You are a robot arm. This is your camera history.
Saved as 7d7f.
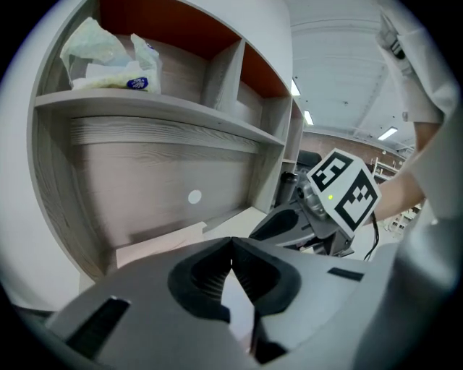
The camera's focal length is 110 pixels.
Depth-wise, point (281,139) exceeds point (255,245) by 32.2 cm.
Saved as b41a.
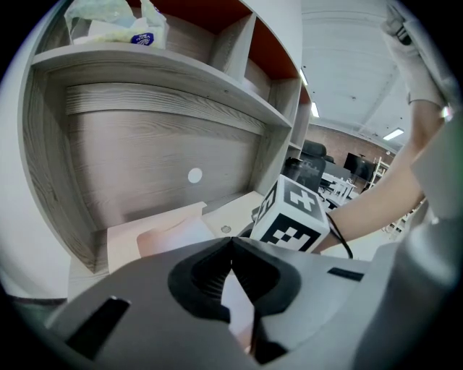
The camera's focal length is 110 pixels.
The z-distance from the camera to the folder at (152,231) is 17.7 cm.
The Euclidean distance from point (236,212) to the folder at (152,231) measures 26.3 cm.
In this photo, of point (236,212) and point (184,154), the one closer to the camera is point (184,154).
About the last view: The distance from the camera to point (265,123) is 41.5 cm.
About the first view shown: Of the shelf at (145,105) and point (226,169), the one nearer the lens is the shelf at (145,105).
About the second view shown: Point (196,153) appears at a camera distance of 30.0 cm.
